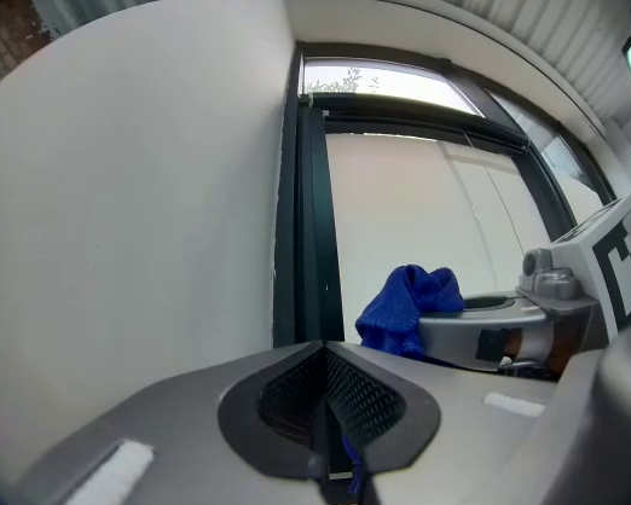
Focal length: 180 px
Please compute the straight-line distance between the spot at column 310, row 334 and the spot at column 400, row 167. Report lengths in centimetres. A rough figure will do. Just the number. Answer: 47
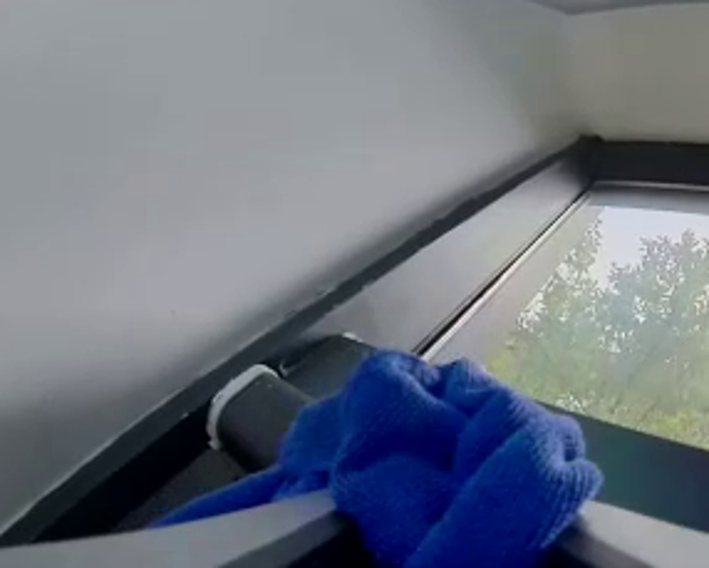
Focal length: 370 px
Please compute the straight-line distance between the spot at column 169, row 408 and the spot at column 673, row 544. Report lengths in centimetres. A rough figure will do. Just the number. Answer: 26
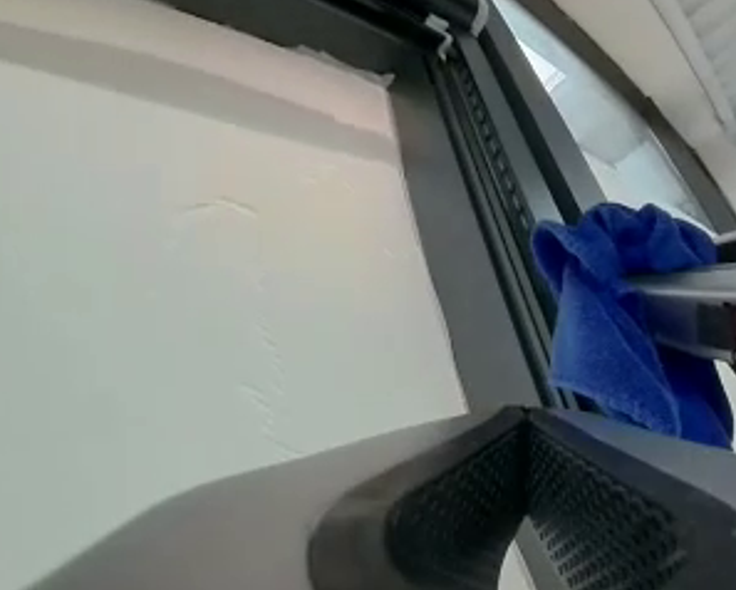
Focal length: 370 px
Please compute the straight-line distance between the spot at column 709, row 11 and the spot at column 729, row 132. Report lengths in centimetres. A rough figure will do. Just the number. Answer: 108
